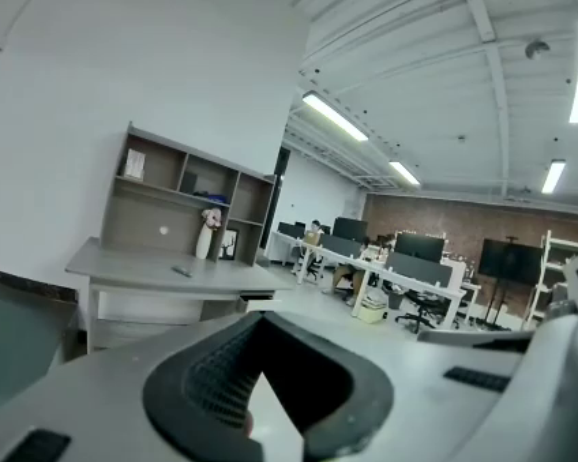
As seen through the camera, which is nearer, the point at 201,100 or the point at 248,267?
the point at 201,100

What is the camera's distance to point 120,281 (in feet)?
1.622

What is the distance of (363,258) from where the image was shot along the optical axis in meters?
2.736

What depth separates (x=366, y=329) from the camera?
2308mm

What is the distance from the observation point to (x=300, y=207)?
4.349 meters

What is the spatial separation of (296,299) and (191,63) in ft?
8.846

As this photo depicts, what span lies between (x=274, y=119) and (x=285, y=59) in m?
0.440

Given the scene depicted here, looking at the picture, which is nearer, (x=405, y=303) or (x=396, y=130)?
(x=396, y=130)

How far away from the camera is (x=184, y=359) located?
6.1 cm

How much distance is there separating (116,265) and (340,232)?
2.837 metres

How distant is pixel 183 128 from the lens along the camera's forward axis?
78.7cm

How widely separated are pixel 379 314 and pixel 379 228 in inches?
118.56

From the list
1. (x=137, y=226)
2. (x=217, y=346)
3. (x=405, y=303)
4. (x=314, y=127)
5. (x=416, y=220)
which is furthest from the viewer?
(x=416, y=220)

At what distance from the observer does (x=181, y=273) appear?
27.94 inches

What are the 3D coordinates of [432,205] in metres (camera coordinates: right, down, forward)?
(3.287, -0.524, 4.327)

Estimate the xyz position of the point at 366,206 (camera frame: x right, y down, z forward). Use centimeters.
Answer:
(205.5, -62.7, 541.4)

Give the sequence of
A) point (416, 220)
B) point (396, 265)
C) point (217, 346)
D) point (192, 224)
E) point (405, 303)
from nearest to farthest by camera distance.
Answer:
1. point (217, 346)
2. point (192, 224)
3. point (396, 265)
4. point (405, 303)
5. point (416, 220)

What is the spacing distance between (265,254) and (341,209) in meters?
2.294

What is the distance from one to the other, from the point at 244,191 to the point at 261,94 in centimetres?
57.1

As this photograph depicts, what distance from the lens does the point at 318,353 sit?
75 millimetres

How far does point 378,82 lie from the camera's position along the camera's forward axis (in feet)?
5.934

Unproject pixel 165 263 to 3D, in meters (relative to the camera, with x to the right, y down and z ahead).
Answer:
(-0.499, 0.144, 0.747)

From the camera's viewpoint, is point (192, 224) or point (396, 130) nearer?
point (192, 224)
